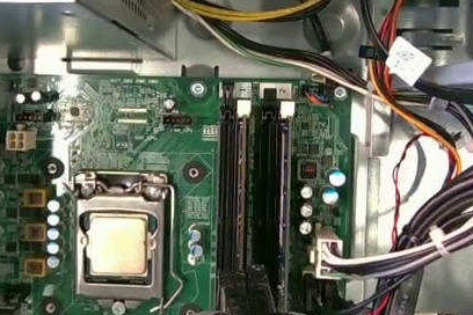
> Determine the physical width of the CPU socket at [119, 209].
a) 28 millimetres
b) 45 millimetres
b
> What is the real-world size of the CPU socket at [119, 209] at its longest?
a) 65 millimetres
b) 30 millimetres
a
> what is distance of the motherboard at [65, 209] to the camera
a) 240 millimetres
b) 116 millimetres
a
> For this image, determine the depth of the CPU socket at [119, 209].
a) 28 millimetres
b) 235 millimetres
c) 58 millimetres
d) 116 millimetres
b
